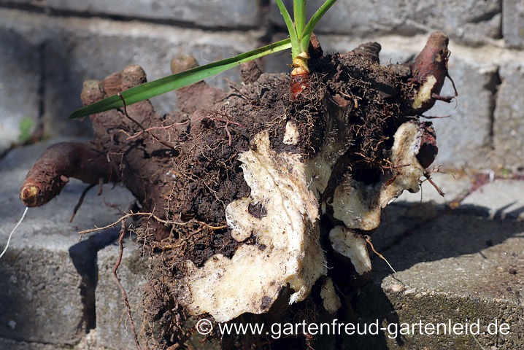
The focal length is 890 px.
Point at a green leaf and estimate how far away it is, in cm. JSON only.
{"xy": [179, 80], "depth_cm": 56.2}
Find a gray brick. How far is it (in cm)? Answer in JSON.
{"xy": [118, 52], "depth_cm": 88.0}
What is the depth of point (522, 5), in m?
0.761
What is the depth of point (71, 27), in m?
0.889
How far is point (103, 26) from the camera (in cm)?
88.0
